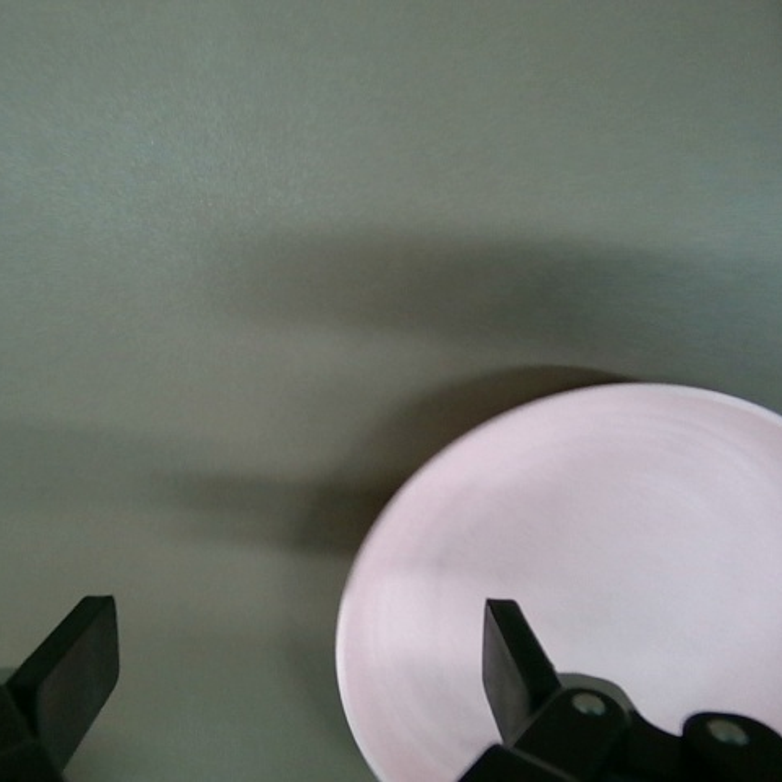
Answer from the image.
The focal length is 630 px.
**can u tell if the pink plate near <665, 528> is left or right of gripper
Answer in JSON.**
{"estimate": "right"}

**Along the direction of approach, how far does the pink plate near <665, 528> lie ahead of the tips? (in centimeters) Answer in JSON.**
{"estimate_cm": 6.4}

